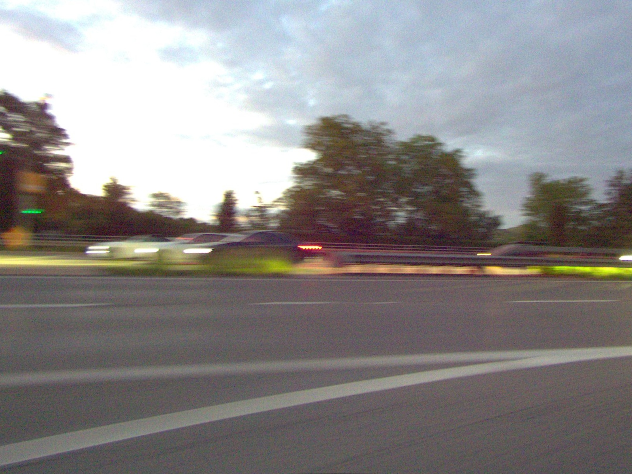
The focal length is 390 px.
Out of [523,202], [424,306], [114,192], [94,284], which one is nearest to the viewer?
[424,306]

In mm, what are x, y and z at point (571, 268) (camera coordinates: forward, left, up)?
(15628, -10628, -1238)

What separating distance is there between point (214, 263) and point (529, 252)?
1167 cm

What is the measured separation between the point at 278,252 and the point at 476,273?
7198 millimetres

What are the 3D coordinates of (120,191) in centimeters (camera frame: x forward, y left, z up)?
(3877, 1887, 425)

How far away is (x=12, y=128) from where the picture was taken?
1075 inches

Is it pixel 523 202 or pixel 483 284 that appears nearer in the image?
pixel 483 284

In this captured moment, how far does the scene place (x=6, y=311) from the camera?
6.48 m

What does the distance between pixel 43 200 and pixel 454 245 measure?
35669 mm

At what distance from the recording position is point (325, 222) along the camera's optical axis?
4077 centimetres

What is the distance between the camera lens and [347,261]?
505 inches

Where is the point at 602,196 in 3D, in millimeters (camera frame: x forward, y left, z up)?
(44997, -34443, 4686)

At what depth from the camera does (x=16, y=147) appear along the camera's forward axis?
27623mm

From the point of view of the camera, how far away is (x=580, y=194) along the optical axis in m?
45.9

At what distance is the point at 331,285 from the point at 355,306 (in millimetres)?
2709

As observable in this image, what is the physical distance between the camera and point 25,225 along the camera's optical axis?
26.2m

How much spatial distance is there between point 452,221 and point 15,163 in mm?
33679

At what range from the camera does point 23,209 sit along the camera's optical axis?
31.2 metres

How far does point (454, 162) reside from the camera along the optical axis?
3526cm

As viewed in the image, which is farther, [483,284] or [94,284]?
[483,284]

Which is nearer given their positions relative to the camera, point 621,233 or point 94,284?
point 94,284

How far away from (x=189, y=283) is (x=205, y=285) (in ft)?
1.83

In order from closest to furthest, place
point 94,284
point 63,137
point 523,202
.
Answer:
point 94,284 → point 63,137 → point 523,202
